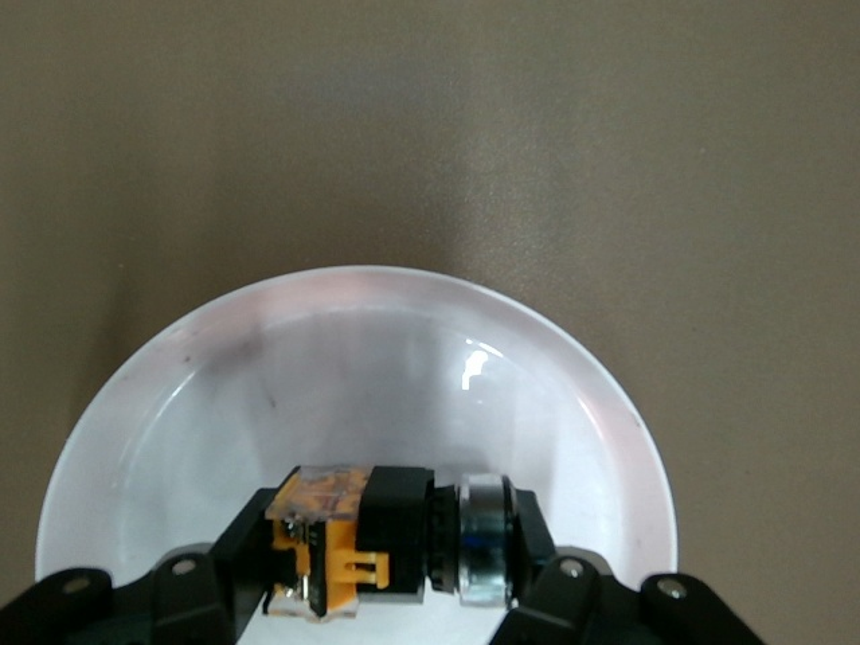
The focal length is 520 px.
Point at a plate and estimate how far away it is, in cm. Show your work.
Position in the image: (393, 366)
Endpoints: (77, 424), (645, 426)
Size in pixels = sqrt((645 - 77)^2 + (426 - 424)^2) = 568 px
Real size ≈ 16.3 cm
Depth = focal length * real size / size in pixels = 520 * 16.3 / 568 = 14.9 cm
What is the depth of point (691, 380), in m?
0.17
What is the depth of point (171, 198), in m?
0.15
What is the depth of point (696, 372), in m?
0.17
